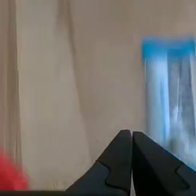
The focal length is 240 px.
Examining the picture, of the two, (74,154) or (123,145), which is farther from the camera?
(74,154)

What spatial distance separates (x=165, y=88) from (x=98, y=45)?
58 millimetres

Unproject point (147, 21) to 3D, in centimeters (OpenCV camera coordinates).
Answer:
(3.5, -5.4, 16.8)

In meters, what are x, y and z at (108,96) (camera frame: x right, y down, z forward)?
(0.007, -0.001, 0.160)

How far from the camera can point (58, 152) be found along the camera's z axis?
158mm

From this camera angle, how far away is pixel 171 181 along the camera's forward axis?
6.2cm

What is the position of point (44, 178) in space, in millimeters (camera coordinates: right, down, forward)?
(-34, 51, 155)

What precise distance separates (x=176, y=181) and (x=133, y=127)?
87mm

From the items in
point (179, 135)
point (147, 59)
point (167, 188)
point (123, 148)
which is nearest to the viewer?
point (167, 188)

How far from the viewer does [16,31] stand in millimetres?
199

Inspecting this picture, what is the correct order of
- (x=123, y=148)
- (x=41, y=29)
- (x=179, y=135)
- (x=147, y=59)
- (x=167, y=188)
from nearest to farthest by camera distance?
(x=167, y=188) < (x=123, y=148) < (x=179, y=135) < (x=147, y=59) < (x=41, y=29)

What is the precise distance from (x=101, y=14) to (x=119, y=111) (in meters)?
0.076

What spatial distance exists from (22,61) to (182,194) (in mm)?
162

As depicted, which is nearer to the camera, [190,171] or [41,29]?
[190,171]

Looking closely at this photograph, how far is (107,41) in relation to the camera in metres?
0.173

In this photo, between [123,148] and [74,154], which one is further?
[74,154]

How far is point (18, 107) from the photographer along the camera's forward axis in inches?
6.96

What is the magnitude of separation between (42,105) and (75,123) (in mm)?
28

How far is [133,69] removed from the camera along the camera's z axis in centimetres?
16.1

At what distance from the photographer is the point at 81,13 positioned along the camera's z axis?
0.186m

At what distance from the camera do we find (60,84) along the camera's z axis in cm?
17.3

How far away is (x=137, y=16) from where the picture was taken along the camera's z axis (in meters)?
0.172

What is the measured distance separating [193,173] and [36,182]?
11.6 cm
